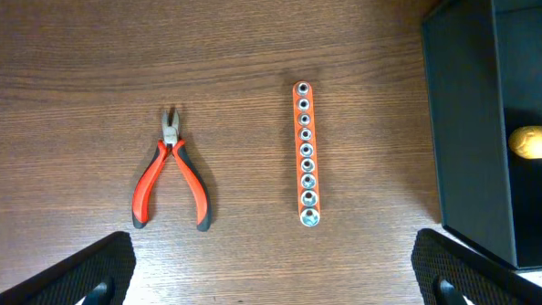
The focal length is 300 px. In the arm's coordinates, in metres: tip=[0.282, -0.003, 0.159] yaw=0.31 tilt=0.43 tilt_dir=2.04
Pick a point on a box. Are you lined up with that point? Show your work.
Box: pixel (495, 30)
Spot straight below the gripper: (287, 172)
Offset right in the image: about 0.124 m
Offset up in the image: about 0.098 m
Image right, in the arm's axes = (cos(yaw), sin(yaw)) = (cos(0.31), sin(0.31)) = (0.952, 0.305)
Image up, in the arm's axes = (-sin(yaw), cos(yaw)) = (-0.305, 0.952)
Move = offset right * image right + offset up * image up = 0.124 * (0.952, 0.305) + 0.098 * (-0.305, 0.952) = (0.088, 0.131) m
Goal = tip + move = (0.282, -0.003) + (0.088, 0.131) = (0.370, 0.128) m
Length of the move = sqrt(0.088^2 + 0.131^2) = 0.158 m
Lined up (within 0.02 m)? 0.158 >= 0.02, so no
